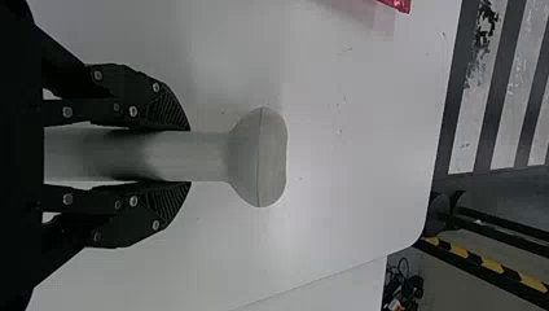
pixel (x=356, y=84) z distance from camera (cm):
31
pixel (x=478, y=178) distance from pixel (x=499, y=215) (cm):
80
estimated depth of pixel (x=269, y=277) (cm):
30
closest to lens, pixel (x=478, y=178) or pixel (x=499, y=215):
pixel (x=478, y=178)
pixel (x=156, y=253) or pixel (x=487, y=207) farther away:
pixel (x=487, y=207)
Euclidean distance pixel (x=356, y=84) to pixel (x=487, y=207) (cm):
299
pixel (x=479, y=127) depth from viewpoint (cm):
219
